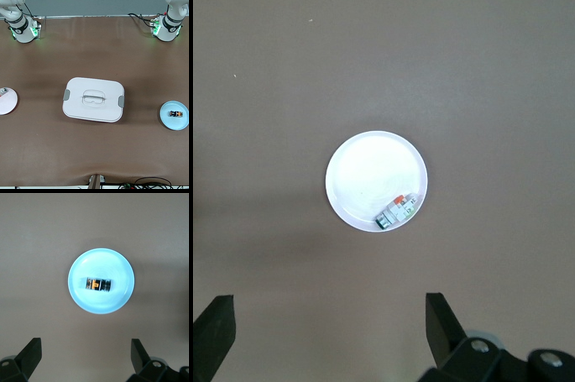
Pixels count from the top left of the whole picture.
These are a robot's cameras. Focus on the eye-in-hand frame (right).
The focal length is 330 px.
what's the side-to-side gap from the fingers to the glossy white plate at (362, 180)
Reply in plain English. About 0.03 metres right.
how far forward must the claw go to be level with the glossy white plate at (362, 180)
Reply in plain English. 0.44 metres more.
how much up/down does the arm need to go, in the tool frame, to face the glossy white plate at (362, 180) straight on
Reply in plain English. Nudge it 0.01 metres up.
